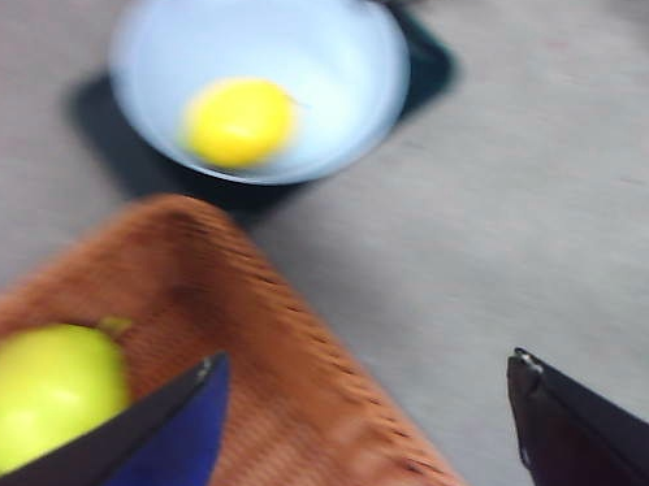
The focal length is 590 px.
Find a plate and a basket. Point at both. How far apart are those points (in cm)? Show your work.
Plate: pixel (320, 55), depth ≈ 47.9 cm
Basket: pixel (284, 393), depth ≈ 36.4 cm
Difference across the image ≈ 24.7 cm
Depth difference = 47.9 - 36.4 = 11.5 cm
Straight-line distance = √(difference across the image² + depth difference²) = √(24.7² + 11.5²) = 27.2 cm
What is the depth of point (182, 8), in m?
0.468
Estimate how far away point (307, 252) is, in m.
0.412
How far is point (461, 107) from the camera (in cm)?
46.9
